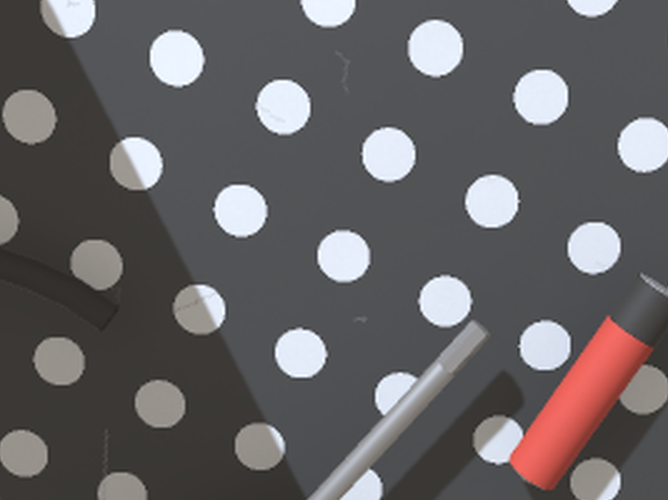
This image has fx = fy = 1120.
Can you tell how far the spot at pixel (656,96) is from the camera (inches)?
7.9 inches
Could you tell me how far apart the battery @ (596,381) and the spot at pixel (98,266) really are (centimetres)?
9.7 centimetres
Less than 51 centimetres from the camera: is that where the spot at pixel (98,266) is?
yes
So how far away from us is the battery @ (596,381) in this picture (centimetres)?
20.2 centimetres
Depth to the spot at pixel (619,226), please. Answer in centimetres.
20.7 centimetres
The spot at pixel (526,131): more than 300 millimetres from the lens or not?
no
